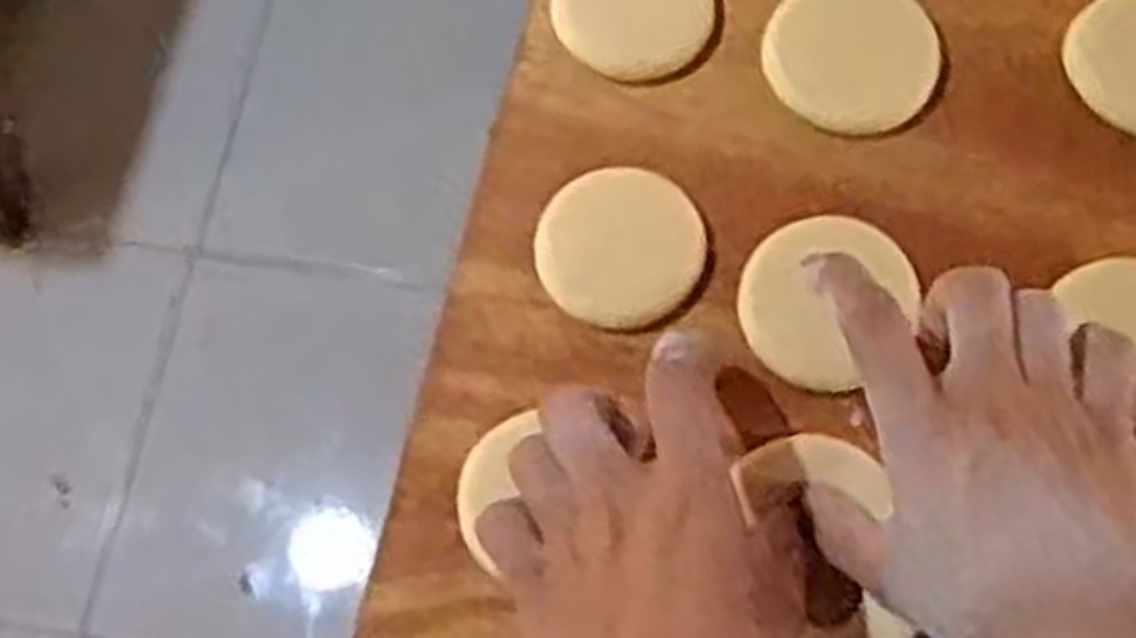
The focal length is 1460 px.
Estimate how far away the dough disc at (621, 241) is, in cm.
57.5
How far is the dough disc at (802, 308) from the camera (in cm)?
56.1
